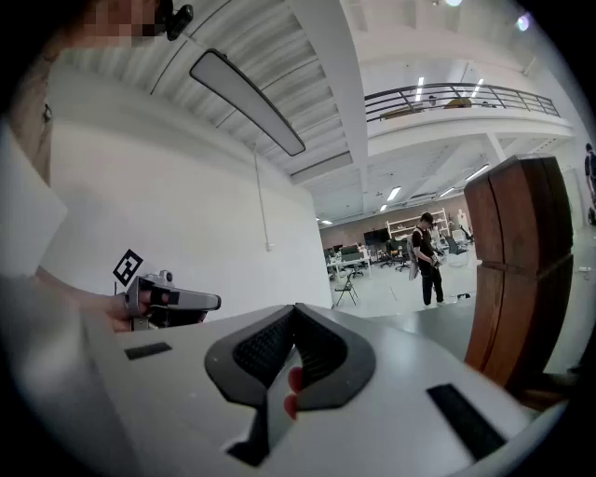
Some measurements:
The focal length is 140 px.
Operator: Let me know the depth of the spot at pixel (231, 204). Answer in metres.
Robot: About 1.19 m.
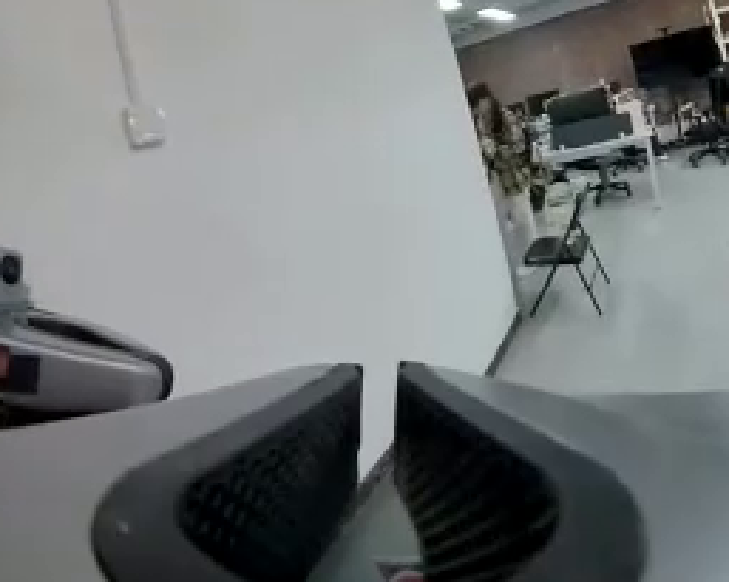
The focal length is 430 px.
Operator: Let me know the depth of the spot at pixel (344, 302). Answer in metres.
Robot: About 1.49 m.
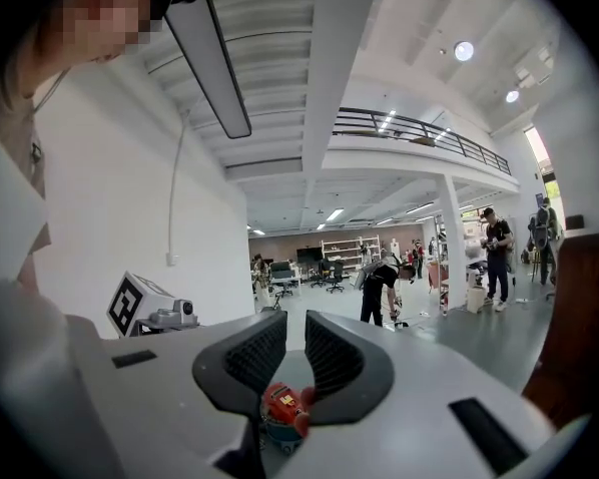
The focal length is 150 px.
Operator: Let me know the depth of the spot at pixel (336, 131). Answer in metres.
Robot: About 2.23 m.
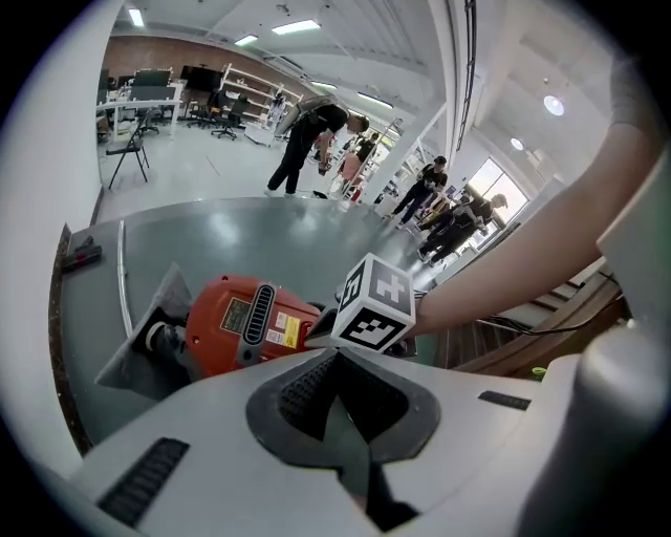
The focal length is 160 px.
Operator: Let me know the depth of the spot at pixel (277, 261). Answer in metres.
Robot: About 0.90 m.
